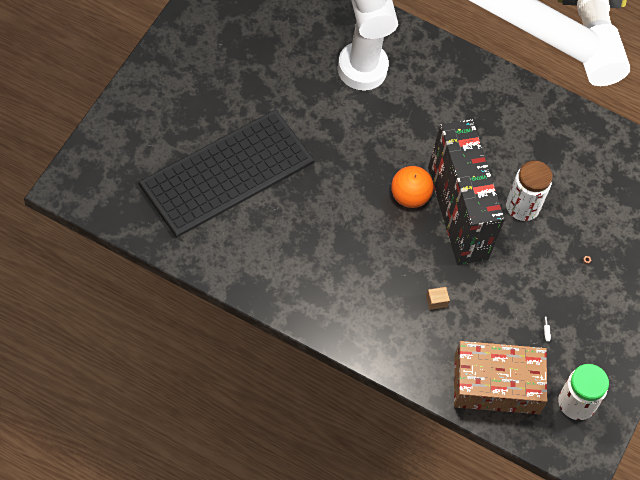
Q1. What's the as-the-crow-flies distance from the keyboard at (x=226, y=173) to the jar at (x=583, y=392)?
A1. 0.76m.

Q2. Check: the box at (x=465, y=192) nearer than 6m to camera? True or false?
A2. True.

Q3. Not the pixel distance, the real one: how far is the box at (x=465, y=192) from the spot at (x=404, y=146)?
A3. 0.25m.

